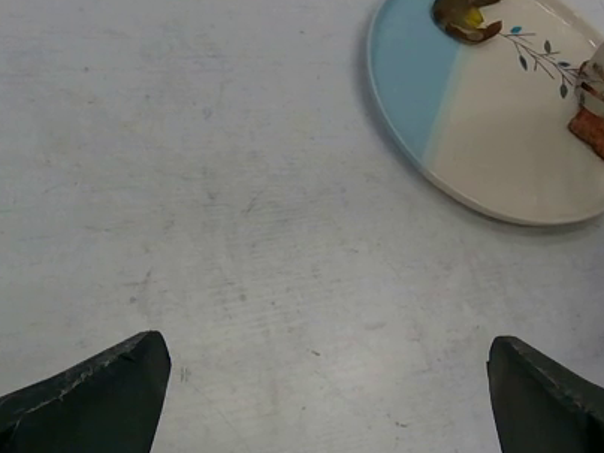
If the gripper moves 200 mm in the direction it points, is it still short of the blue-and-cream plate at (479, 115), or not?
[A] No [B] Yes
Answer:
[B] Yes
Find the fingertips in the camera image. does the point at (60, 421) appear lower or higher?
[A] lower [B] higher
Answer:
[A] lower
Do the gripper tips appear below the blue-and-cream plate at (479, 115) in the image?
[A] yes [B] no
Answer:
[A] yes
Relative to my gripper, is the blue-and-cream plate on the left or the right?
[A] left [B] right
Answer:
[B] right
